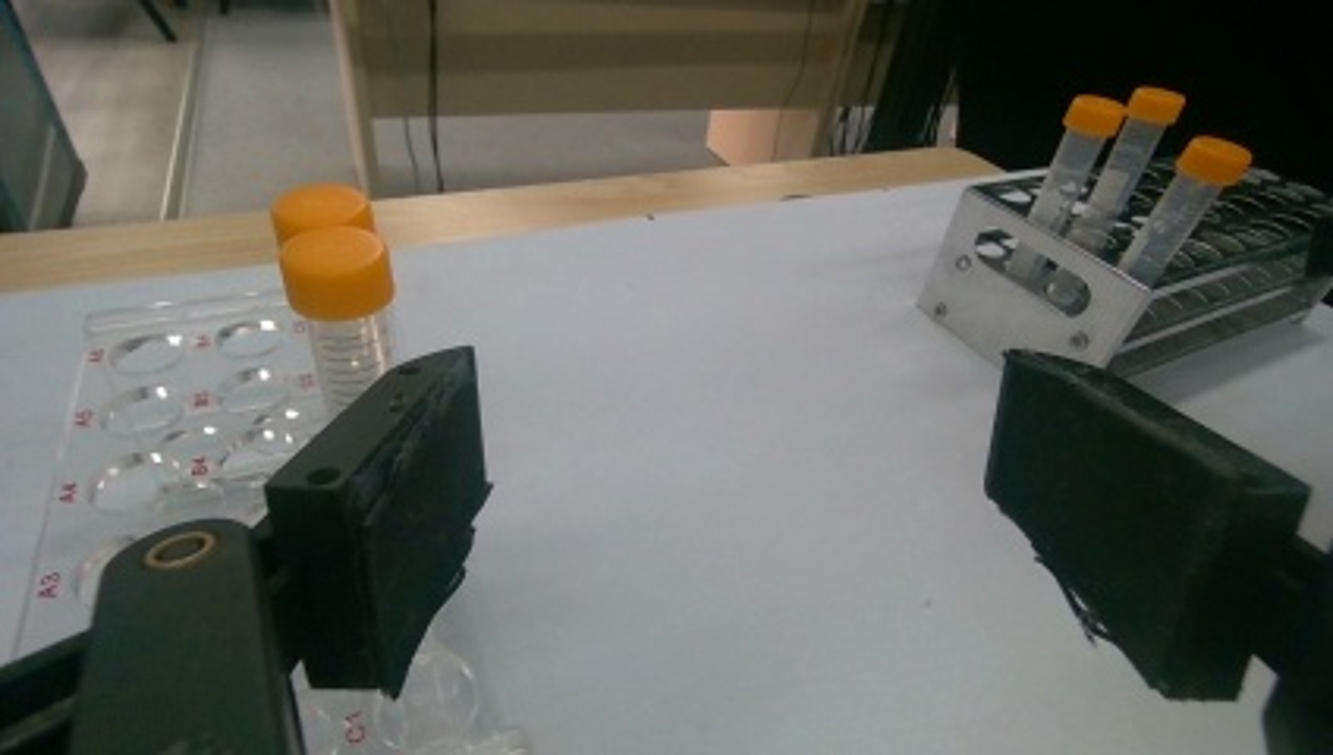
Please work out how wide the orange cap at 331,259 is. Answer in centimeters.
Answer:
about 2.0 cm
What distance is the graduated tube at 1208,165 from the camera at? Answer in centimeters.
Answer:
about 25.8 cm
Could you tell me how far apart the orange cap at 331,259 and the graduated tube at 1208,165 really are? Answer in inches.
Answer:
about 12.0 in
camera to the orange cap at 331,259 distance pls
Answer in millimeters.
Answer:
about 136 mm
